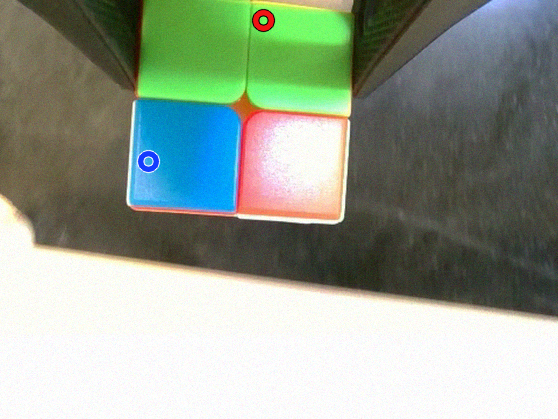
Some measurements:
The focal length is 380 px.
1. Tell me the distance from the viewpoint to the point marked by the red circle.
around 8 cm
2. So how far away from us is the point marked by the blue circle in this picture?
around 8 cm
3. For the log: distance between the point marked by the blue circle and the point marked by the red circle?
around 4 cm
